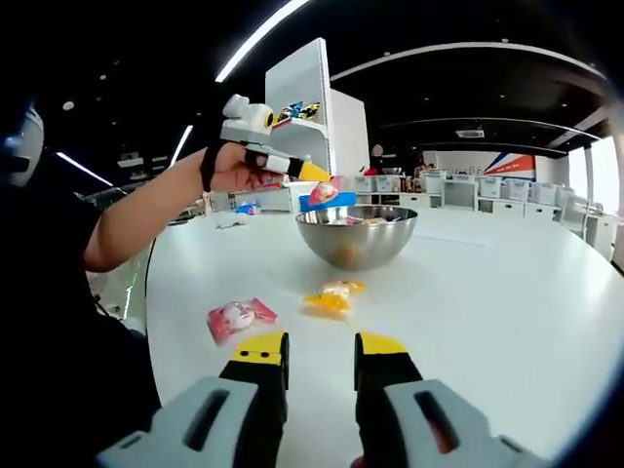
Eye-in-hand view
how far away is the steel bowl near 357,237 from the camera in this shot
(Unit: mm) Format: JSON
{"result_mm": 252}

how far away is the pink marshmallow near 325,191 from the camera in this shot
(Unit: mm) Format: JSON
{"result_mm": 294}

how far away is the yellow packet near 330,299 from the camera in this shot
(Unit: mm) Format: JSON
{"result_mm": 224}

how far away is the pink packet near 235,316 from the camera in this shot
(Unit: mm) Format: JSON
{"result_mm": 192}

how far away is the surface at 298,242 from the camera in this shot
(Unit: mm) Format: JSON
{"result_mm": 530}

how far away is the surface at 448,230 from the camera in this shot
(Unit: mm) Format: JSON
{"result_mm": 523}

